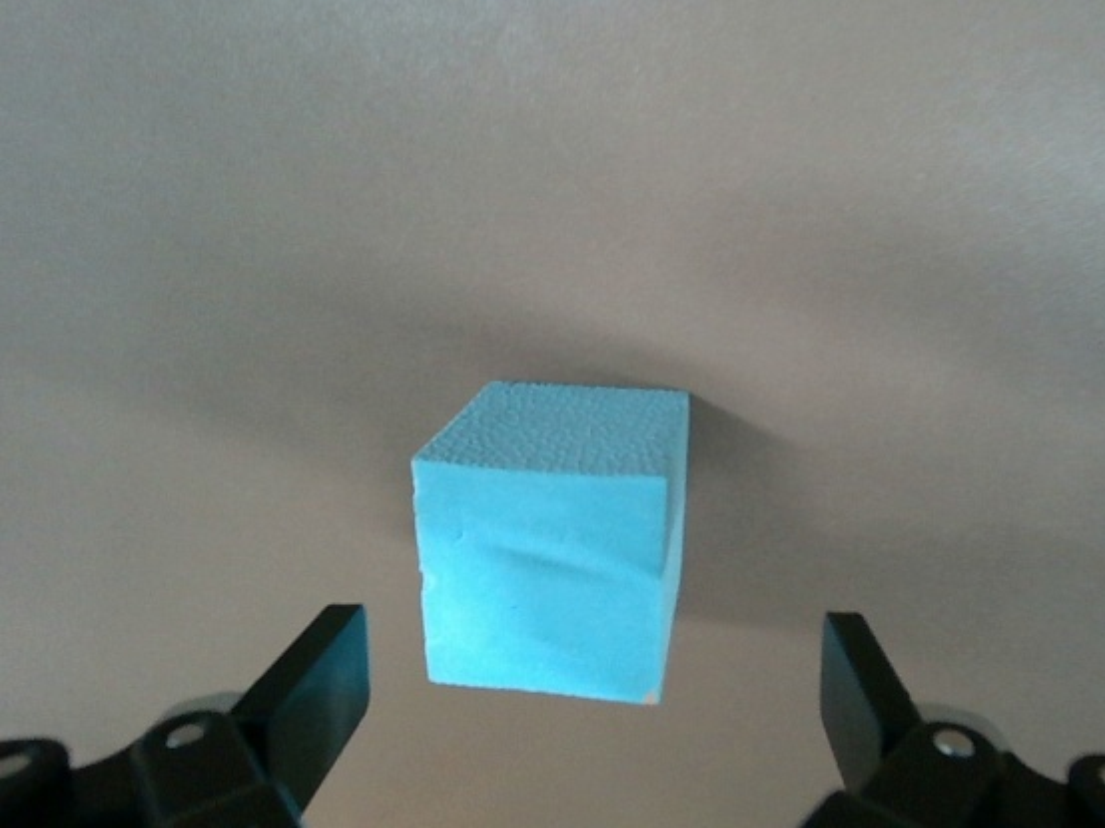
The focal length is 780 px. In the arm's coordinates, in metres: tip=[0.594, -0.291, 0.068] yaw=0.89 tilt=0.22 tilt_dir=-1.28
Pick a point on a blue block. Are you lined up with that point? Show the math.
Blue block: at (555, 537)
Going straight down, the gripper lands at: (608, 608)
Error right in the image ≈ -0.012 m
Error up in the image ≈ 0.018 m
Image right, in the arm's axes = (cos(yaw), sin(yaw)) = (cos(0.89), sin(0.89)) = (0.629, 0.777)
Image up, in the arm's axes = (-sin(yaw), cos(yaw)) = (-0.777, 0.629)
Move = error right × image right + error up × image up = -0.012 × (0.629, 0.777) + 0.018 × (-0.777, 0.629) = (-0.022, 0.002) m
Goal = tip + move = (0.594, -0.291) + (-0.022, 0.002) = (0.572, -0.289) m
Length of the move = √((-0.022)² + 0.002²) = 0.022 m
Lined up (within 0.02 m)? 0.022 ≥ 0.02, so no
